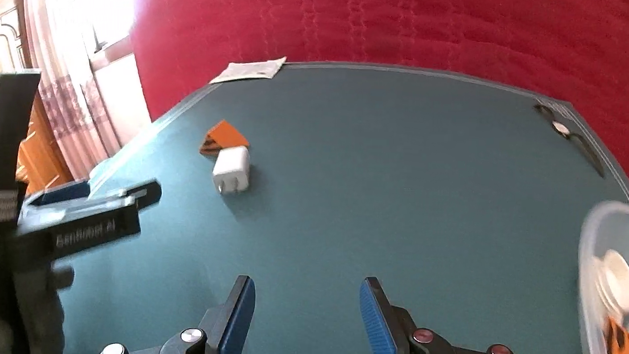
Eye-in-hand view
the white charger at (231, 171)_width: 3.3 centimetres
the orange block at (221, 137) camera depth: 28.5 centimetres
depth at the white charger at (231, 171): 22.8 centimetres
